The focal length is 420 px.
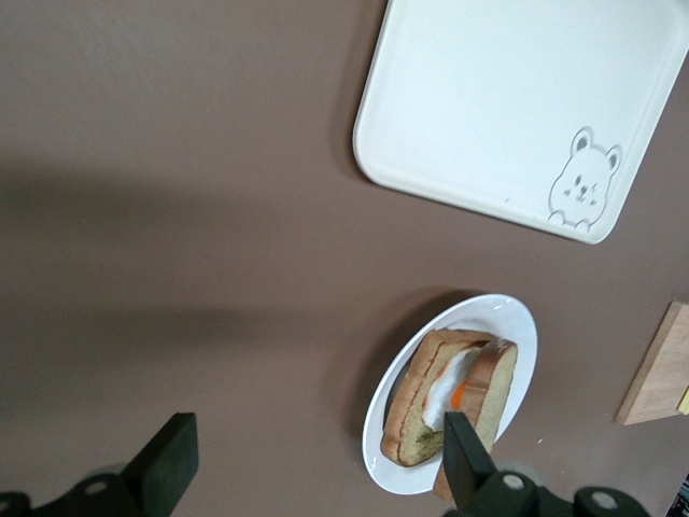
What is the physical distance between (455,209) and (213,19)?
231 millimetres

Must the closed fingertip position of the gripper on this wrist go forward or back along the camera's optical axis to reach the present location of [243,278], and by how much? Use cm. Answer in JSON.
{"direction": "forward", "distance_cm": 11.5}

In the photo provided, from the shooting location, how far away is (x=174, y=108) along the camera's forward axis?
0.226 meters

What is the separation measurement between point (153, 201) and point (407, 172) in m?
0.179

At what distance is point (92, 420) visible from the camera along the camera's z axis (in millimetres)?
257

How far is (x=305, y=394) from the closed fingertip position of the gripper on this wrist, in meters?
0.182

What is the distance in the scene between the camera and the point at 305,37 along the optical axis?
0.249m

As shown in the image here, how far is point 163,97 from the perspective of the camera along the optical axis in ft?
0.727

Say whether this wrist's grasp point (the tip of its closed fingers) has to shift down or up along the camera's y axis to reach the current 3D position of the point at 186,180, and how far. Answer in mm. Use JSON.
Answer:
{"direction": "up", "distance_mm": 110}

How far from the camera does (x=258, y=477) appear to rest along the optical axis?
34.2 centimetres

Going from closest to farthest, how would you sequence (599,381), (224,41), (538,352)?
(224,41)
(538,352)
(599,381)

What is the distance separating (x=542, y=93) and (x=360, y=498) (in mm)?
423

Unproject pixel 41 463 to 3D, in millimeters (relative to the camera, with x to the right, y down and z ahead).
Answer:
(-185, 121, 249)

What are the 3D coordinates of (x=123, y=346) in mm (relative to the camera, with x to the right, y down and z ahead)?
(-137, 51, 252)

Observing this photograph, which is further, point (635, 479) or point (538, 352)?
point (635, 479)

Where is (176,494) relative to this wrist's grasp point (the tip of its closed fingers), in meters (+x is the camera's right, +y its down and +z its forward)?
(-0.045, 0.012, -0.032)

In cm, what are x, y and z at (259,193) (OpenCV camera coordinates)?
(-5.7, -4.5, 26.6)

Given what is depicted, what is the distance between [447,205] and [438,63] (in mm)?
111

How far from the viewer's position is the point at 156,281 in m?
0.250

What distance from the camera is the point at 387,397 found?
360 mm

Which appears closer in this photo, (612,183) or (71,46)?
(71,46)

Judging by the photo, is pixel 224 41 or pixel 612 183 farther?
pixel 612 183

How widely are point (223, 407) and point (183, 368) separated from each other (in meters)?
0.047

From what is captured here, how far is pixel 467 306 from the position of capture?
36.0 centimetres

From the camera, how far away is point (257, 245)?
0.908 ft

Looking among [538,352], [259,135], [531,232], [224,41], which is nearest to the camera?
[224,41]

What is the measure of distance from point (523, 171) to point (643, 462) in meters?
0.877
